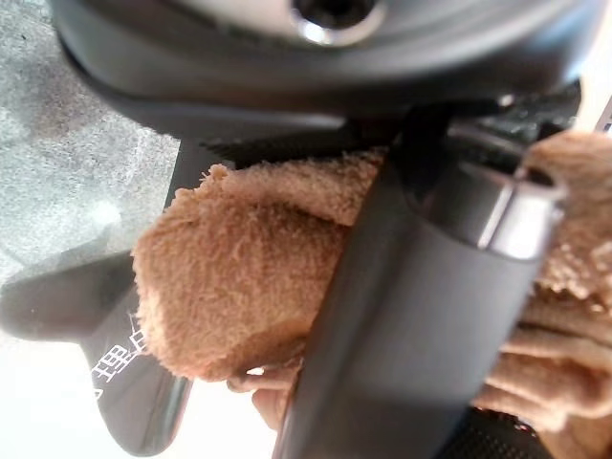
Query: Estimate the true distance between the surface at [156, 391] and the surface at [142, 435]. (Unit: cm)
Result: 4.7 centimetres
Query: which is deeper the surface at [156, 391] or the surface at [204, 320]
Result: the surface at [156, 391]
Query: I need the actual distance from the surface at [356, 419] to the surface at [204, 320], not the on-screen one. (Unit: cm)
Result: 4.4 centimetres
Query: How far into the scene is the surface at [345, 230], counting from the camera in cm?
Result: 7.3 centimetres
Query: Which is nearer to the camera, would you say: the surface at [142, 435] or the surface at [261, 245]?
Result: the surface at [261, 245]
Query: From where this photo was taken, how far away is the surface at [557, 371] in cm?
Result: 7.2 centimetres
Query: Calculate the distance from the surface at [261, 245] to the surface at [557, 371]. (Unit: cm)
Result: 8.1 centimetres
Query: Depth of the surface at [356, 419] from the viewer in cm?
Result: 6.1 centimetres
